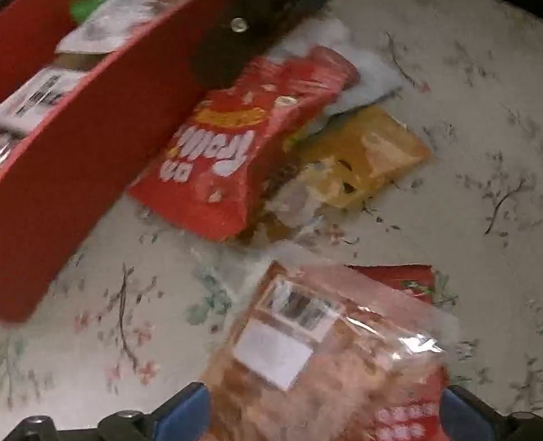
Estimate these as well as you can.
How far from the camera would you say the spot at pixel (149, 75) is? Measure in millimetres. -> 185 mm
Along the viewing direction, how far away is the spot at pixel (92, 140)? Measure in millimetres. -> 177 mm
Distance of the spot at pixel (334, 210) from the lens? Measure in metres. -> 0.197 m
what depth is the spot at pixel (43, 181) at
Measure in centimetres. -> 16.4 cm
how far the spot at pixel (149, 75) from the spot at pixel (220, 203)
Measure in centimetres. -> 7.2 cm
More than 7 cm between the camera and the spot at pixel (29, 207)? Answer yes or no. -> Yes
